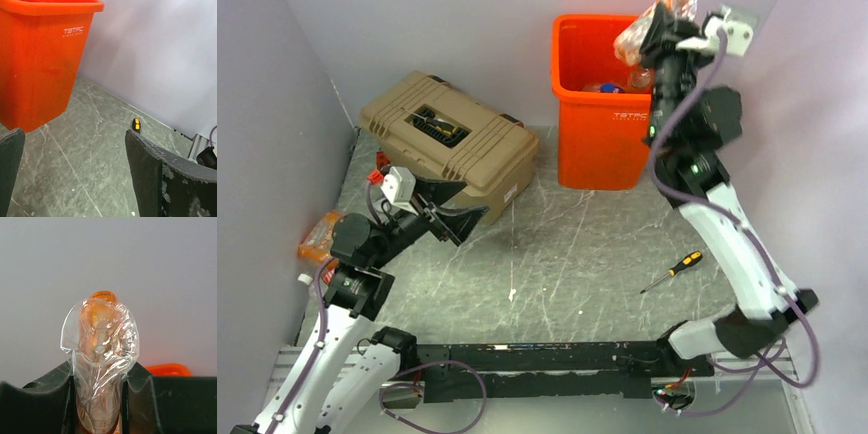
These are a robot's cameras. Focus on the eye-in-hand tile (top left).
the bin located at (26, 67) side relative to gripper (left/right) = left
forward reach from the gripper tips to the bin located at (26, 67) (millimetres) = 278
